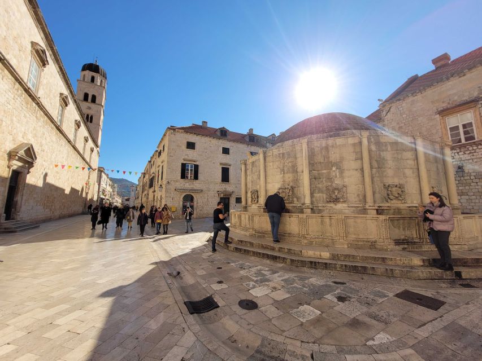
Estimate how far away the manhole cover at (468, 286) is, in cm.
385.5
